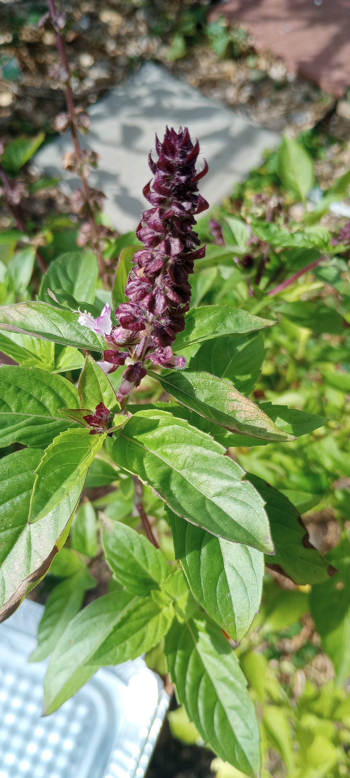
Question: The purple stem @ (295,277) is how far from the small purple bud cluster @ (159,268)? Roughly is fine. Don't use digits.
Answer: One hundred nine millimetres

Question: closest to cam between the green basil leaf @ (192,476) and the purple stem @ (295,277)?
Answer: The green basil leaf

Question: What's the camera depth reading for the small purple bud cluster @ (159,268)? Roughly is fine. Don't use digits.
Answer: One hundred thirty-one millimetres

